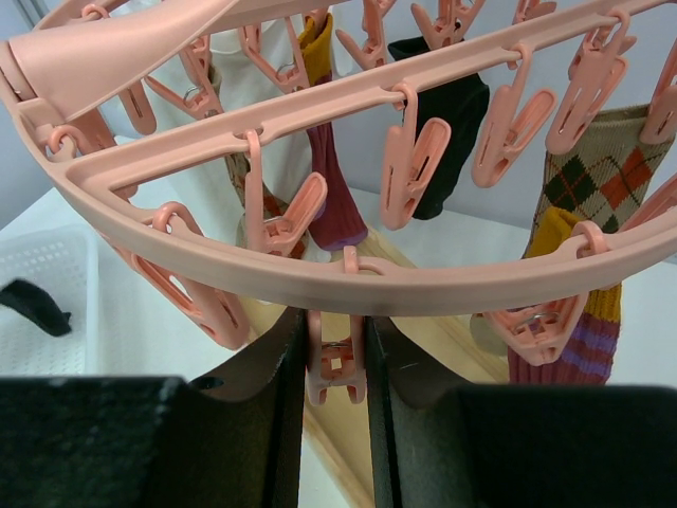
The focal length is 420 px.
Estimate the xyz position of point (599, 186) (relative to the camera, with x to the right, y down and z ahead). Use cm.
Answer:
(14.5, -3.3, 23.7)

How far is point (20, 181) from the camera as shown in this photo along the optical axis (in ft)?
2.688

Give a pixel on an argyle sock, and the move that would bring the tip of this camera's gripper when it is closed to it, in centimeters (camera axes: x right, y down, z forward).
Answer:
[598, 169], offset (14.4, -5.8, 8.4)

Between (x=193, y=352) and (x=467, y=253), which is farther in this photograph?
(x=467, y=253)

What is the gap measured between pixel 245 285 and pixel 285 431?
1.43 inches

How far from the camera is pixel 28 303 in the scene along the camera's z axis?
539mm

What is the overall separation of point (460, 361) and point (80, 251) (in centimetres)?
53.3

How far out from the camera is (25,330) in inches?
23.03

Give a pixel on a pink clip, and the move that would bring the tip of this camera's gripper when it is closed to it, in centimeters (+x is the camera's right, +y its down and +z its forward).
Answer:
(336,373), offset (0.1, 2.3, -1.6)

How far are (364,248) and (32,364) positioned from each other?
46.4 centimetres

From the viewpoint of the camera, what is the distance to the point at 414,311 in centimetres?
10.5

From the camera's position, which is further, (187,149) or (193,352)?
(193,352)

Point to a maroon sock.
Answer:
(336, 201)

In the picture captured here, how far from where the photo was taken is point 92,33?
15.9cm

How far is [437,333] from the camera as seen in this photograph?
0.565 meters

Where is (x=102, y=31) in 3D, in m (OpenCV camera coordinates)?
(-0.087, -0.078, 0.159)

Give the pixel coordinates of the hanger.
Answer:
(317, 277)

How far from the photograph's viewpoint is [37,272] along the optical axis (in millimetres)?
589

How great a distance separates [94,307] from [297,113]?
46.6 cm

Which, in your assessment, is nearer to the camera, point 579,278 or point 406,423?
point 406,423

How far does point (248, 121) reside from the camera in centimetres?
13.4
